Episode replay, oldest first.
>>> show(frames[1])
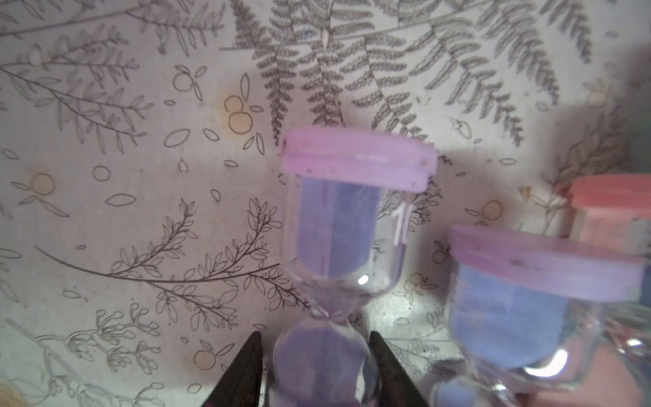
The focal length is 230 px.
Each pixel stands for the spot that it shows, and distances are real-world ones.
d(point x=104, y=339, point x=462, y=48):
6.8 inches
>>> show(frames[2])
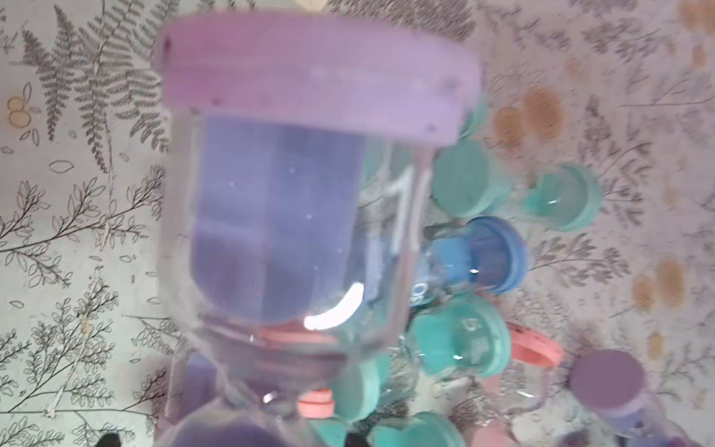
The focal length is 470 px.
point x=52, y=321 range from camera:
7.3 inches
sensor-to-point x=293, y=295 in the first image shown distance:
3.7 inches
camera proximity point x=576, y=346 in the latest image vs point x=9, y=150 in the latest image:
Point x=9, y=150 in the latest image
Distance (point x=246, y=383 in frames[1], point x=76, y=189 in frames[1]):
3.6 inches
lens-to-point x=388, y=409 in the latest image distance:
11.5 inches
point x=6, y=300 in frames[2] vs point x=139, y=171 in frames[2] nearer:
Point x=6, y=300 in frames[2]
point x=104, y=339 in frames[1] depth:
3.6 inches
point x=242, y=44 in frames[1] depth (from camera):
3.2 inches
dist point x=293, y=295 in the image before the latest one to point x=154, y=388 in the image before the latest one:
2.8 inches
